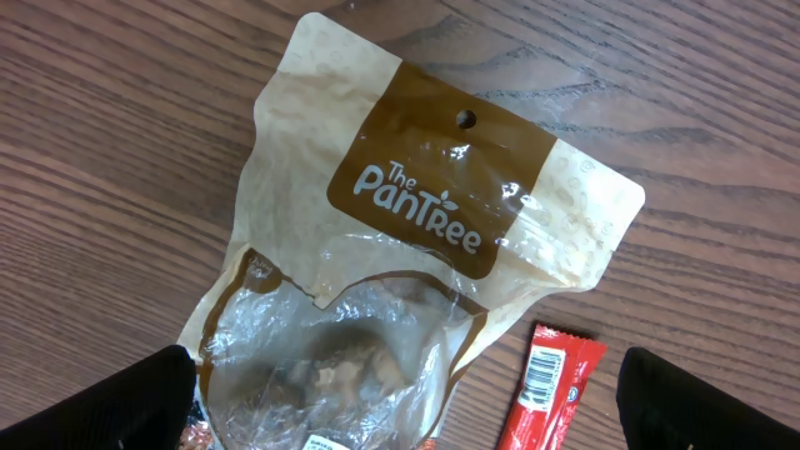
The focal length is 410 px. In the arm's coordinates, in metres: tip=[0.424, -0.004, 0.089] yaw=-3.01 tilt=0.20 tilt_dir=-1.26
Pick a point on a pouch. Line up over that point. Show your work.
Pouch: at (425, 213)
Where the gripper would land: (404, 268)
Error right in the picture ≈ 0.007 m
Error up in the picture ≈ 0.022 m
Picture right, in the arm's axes = (cos(yaw), sin(yaw)) = (cos(-3.01), sin(-3.01)) = (-0.991, -0.131)
Picture up, in the arm's axes = (-sin(yaw), cos(yaw)) = (0.131, -0.991)
Move = error right × picture right + error up × picture up = 0.007 × (-0.991, -0.131) + 0.022 × (0.131, -0.991) = (-0.004, -0.023) m
Goal = tip + move = (0.424, -0.004) + (-0.004, -0.023) = (0.420, -0.027) m
Length of the move = √((-0.004)² + (-0.023)²) = 0.023 m
Lined up to begin with (within 0.02 m)? 0.023 ≥ 0.02, so no
